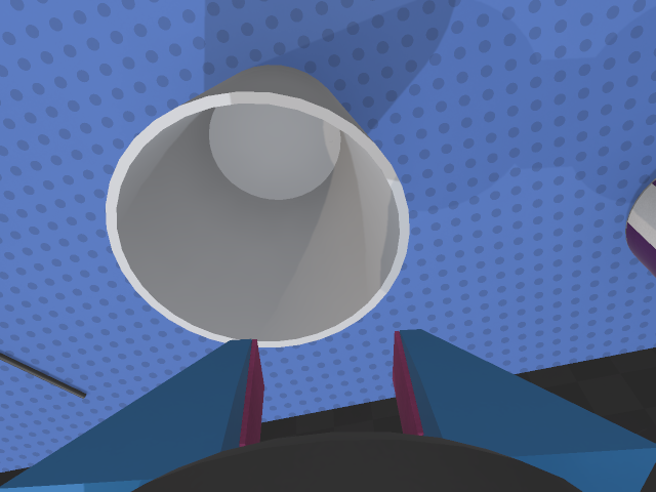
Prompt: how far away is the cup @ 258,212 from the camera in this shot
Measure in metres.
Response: 0.221 metres from the camera.

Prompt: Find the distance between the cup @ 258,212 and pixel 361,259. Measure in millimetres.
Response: approx 65 millimetres

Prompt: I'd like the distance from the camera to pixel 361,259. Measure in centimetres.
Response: Estimated at 17.6 centimetres.

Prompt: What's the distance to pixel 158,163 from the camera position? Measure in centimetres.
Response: 16.1 centimetres, roughly.

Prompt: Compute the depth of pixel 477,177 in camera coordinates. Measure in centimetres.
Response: It's 23.1 centimetres away.

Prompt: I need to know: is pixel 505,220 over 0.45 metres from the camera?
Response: No.

